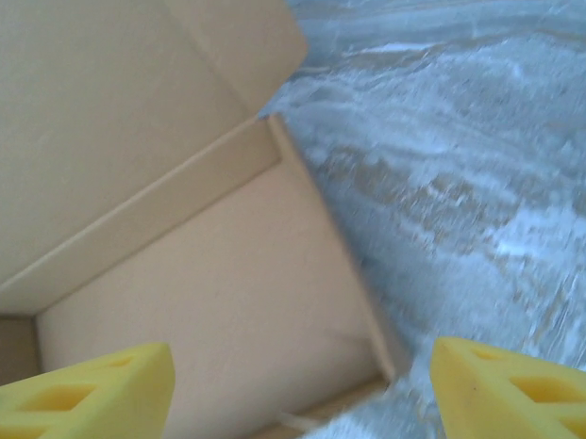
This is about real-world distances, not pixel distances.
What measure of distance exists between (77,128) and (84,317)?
18.4 centimetres

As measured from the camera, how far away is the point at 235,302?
0.846 ft

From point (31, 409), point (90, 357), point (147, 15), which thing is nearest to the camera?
point (31, 409)

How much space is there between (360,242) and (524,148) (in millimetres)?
110

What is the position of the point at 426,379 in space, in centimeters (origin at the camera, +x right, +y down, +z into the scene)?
(7.5, 8.9, 20.4)

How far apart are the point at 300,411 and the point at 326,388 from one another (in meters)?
0.02

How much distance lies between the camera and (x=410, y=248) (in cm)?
22.3

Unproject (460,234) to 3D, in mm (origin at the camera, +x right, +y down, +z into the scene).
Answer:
(98, 9, 215)

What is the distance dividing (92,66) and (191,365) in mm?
197

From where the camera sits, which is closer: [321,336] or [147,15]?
[147,15]

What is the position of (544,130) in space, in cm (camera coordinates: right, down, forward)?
(14.6, -5.2, 21.0)

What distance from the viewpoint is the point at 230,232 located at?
0.27m

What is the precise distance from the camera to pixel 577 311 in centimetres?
18.5

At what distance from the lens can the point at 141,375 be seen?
0.08m

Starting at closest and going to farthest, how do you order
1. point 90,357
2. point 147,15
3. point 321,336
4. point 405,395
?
point 147,15, point 405,395, point 321,336, point 90,357

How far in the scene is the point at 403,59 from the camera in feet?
0.83

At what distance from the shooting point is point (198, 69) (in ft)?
0.62

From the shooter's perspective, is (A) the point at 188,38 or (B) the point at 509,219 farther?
(B) the point at 509,219

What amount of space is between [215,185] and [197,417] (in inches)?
6.31

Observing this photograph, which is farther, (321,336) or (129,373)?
(321,336)

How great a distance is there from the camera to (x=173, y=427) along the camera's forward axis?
253 millimetres

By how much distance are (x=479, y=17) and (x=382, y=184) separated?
129mm

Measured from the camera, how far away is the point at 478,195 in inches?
8.48
